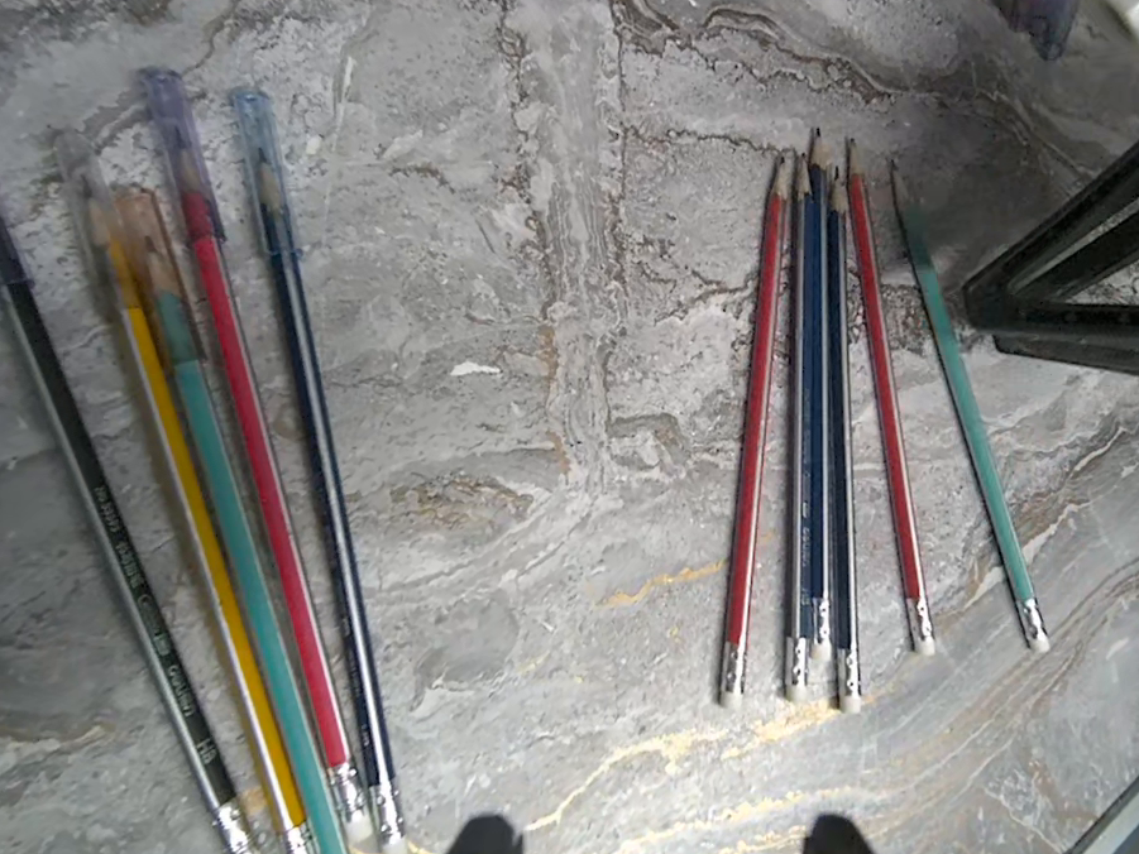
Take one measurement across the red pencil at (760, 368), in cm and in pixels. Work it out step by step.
Real span ≈ 18.3 cm
Opposite edges: (729, 702), (780, 157)
Span in pixels = √((780 - 729)² + (702 - 157)²) = 547 px
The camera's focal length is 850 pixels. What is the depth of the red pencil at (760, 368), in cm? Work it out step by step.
Distance = focal length · real span / span in pixels = 850 · 18.3 / 547 = 28.4 cm
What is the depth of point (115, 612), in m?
0.216
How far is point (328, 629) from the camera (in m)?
0.234
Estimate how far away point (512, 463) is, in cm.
26.1
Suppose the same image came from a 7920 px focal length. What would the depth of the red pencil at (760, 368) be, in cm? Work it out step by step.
Distance = focal length · real span / span in pixels = 7920 · 18.3 / 547 = 265.0 cm
